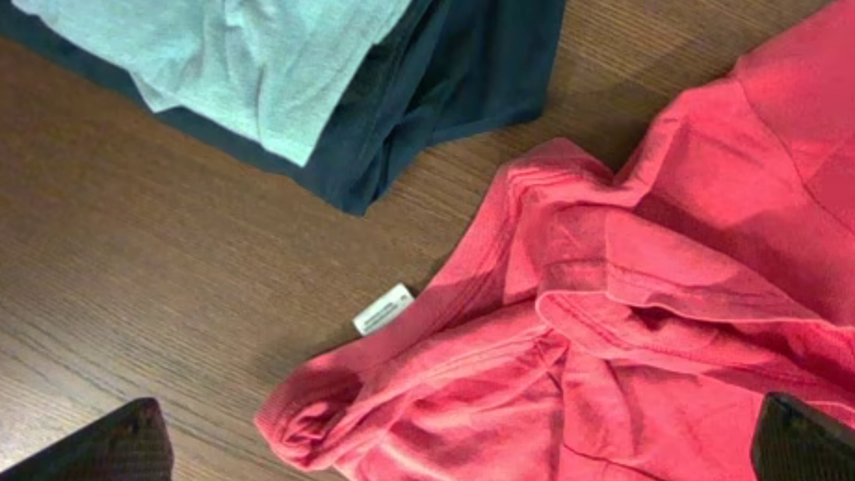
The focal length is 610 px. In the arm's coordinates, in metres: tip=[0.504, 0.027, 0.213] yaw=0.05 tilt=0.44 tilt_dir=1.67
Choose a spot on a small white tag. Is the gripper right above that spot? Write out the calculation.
Small white tag: at (396, 299)
Where the gripper would land: (476, 273)
Gap right in the picture ≈ -0.041 m
Gap up in the picture ≈ -0.014 m
Picture right, in the arm's axes = (cos(yaw), sin(yaw)) = (cos(0.05), sin(0.05)) = (0.999, 0.050)
Picture up, in the arm's axes = (-sin(yaw), cos(yaw)) = (-0.050, 0.999)
Move = gap right × picture right + gap up × picture up = -0.041 × (0.999, 0.050) + (-0.014) × (-0.050, 0.999) = (-0.040, -0.016) m
Target = tip + move = (0.504, 0.027) + (-0.040, -0.016) = (0.464, 0.011) m
Distance to move = √((-0.040)² + (-0.016)²) = 0.043 m
Lined up (within 0.02 m)? 0.043 ≥ 0.02, so no
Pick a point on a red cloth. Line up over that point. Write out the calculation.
Red cloth: at (809, 257)
Where the gripper would land: (476, 273)
Gap right in the picture ≈ 0.168 m
Gap up in the picture ≈ 0.010 m
Picture right, in the arm's axes = (cos(yaw), sin(yaw)) = (cos(0.05), sin(0.05)) = (0.999, 0.050)
Picture up, in the arm's axes = (-sin(yaw), cos(yaw)) = (-0.050, 0.999)
Move = gap right × picture right + gap up × picture up = 0.168 × (0.999, 0.050) + 0.010 × (-0.050, 0.999) = (0.167, 0.018) m
Target = tip + move = (0.504, 0.027) + (0.167, 0.018) = (0.671, 0.045) m
Distance to move = √(0.167² + 0.018²) = 0.168 m
Already lined up (within 0.02 m)? 0.168 ≥ 0.02, so no
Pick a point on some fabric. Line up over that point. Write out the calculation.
Fabric: at (450, 80)
Where the gripper would land: (476, 273)
Gap right in the picture ≈ -0.012 m
Gap up in the picture ≈ 0.094 m
Picture right, in the arm's axes = (cos(yaw), sin(yaw)) = (cos(0.05), sin(0.05)) = (0.999, 0.050)
Picture up, in the arm's axes = (-sin(yaw), cos(yaw)) = (-0.050, 0.999)
Move = gap right × picture right + gap up × picture up = -0.012 × (0.999, 0.050) + 0.094 × (-0.050, 0.999) = (-0.017, 0.093) m
Target = tip + move = (0.504, 0.027) + (-0.017, 0.093) = (0.487, 0.120) m
Distance to move = √((-0.017)² + 0.093²) = 0.095 m
Already lined up (within 0.02 m)? 0.095 ≥ 0.02, so no
